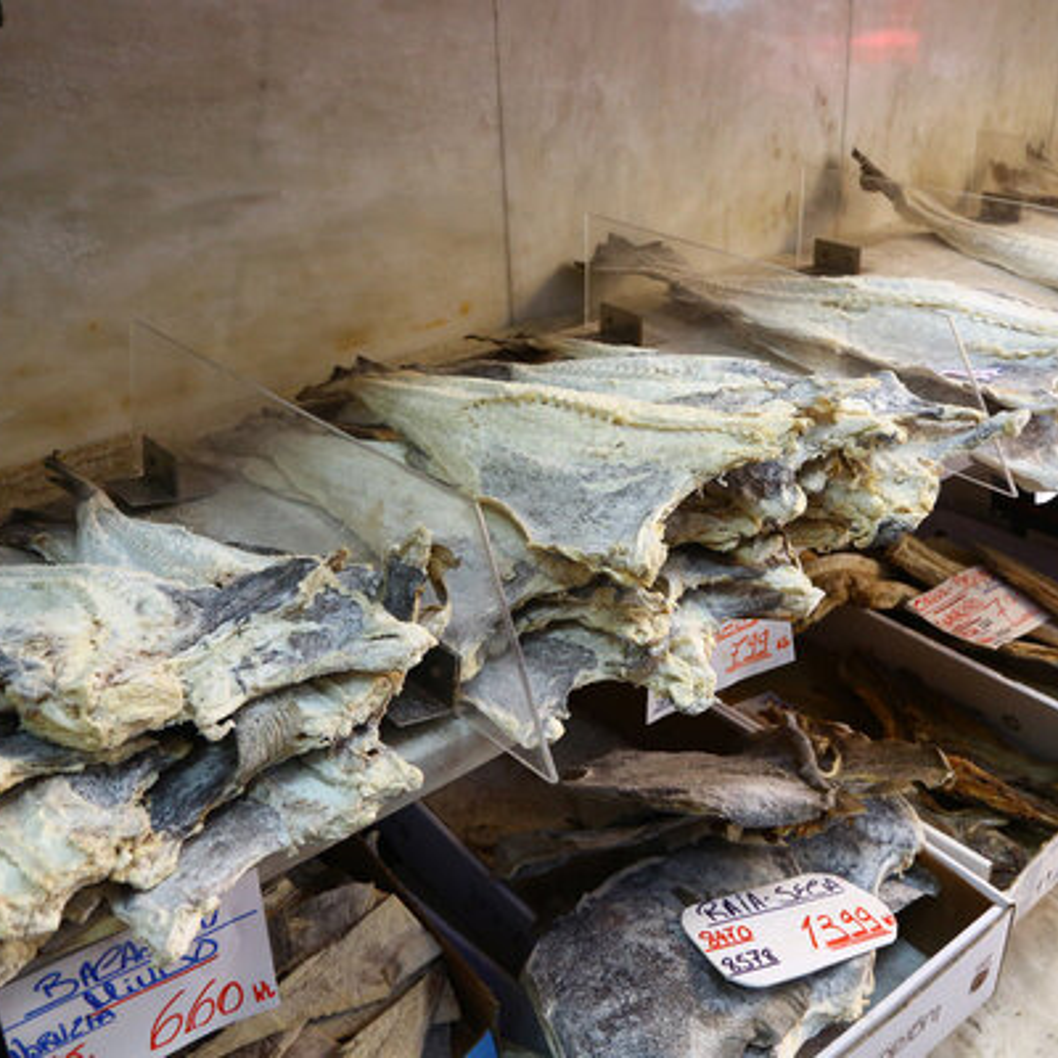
Longest visible extent of the price tag at x=789, y=929 in inches? Answer in JSON.
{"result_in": 6}

Which is closer to the camera if you compare the salted cod fillet at x=900, y=326 and the clear acrylic partition at x=318, y=509? Answer in JSON.
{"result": "clear acrylic partition"}

In the actual world, the cardboard box at x=1019, y=726 is how far from the stack of dried fish at x=651, y=498 in inches? Answer in JSON.
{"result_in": 26}

Seen from the camera, which is farther off, the stack of dried fish at x=651, y=498 or the price tag at x=789, y=929? Answer in JSON.
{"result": "price tag"}

